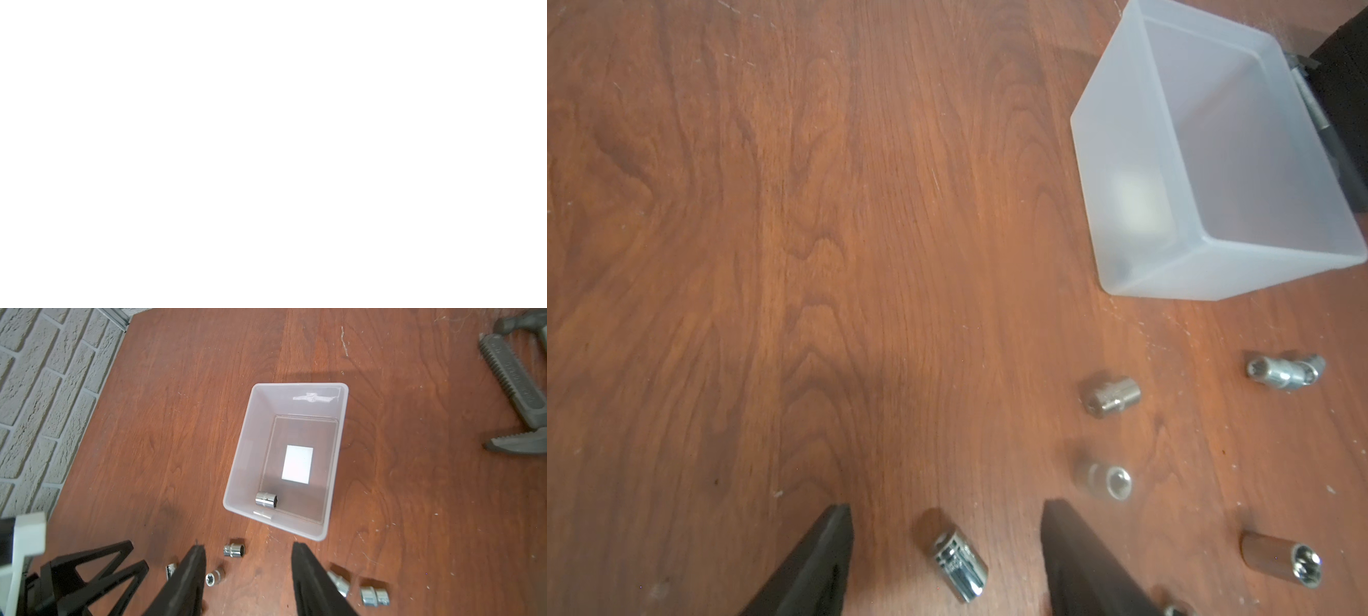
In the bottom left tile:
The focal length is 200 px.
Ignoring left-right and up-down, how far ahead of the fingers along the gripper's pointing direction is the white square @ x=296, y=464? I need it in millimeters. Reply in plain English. 170 mm along the approach axis.
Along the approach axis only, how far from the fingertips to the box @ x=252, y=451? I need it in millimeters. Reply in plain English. The box @ x=252, y=451 is 168 mm ahead.
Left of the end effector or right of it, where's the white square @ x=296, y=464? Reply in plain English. I'm going with right.
